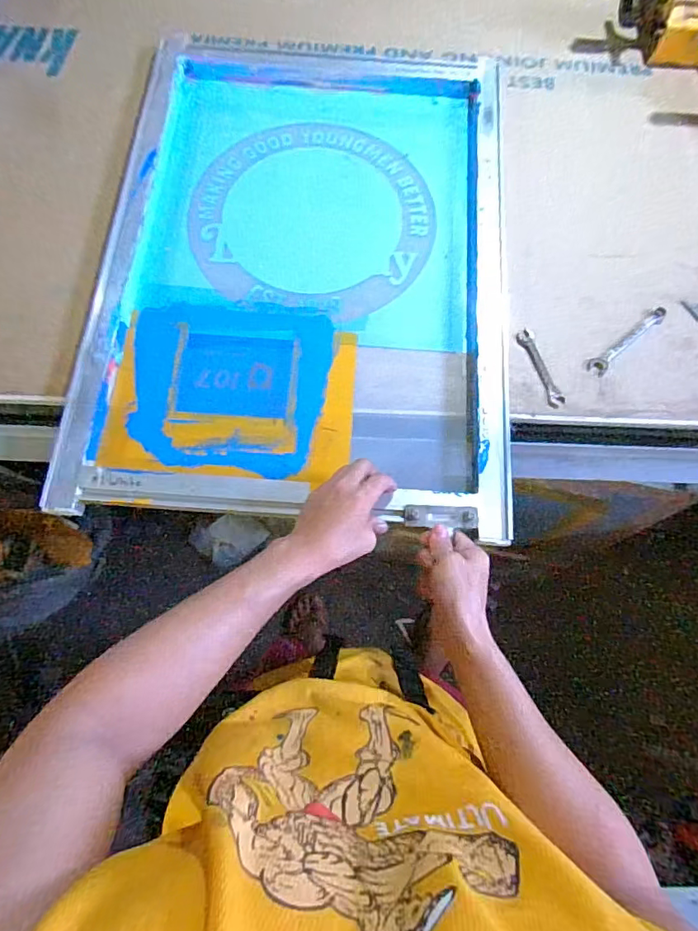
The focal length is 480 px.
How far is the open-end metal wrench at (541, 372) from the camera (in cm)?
63.8
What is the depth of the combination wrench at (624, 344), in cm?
65.4
